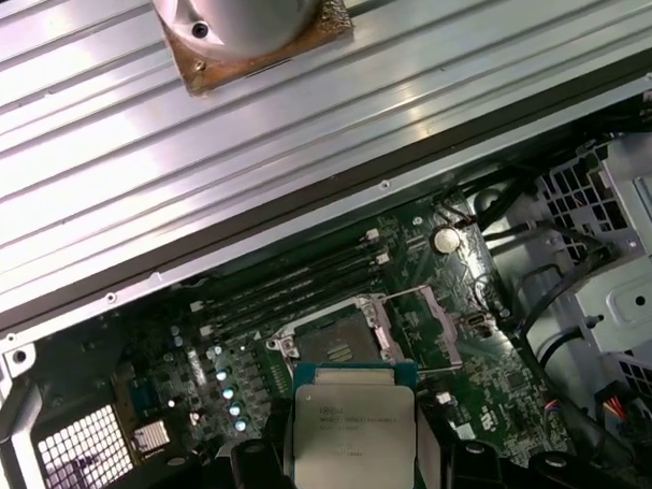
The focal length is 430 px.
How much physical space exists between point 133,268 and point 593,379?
1.170 ft

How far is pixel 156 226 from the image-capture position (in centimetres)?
37.4

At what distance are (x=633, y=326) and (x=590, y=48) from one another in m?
0.26

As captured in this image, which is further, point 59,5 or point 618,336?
point 59,5

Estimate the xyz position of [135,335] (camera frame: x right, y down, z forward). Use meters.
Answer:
(-0.154, 0.074, 0.343)

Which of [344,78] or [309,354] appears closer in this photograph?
[309,354]

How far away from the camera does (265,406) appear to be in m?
0.33

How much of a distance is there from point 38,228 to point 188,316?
16.7cm

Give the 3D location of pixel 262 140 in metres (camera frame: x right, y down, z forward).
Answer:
(-0.056, -0.092, 0.378)

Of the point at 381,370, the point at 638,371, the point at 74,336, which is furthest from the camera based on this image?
the point at 638,371

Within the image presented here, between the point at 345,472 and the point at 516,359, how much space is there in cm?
24.1

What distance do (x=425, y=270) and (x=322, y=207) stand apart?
0.558ft

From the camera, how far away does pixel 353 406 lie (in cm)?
14.4

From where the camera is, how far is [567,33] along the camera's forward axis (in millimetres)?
376

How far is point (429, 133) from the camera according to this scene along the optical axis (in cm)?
37.0

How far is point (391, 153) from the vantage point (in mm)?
198

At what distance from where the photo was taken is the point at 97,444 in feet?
0.90

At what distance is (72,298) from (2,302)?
247 mm

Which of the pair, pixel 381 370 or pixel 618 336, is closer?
pixel 381 370

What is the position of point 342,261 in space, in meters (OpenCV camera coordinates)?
(0.013, 0.014, 0.341)

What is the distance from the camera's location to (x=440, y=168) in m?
0.20

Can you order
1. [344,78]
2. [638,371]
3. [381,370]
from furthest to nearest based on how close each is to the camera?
1. [344,78]
2. [638,371]
3. [381,370]

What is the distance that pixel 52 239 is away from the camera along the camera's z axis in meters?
0.38
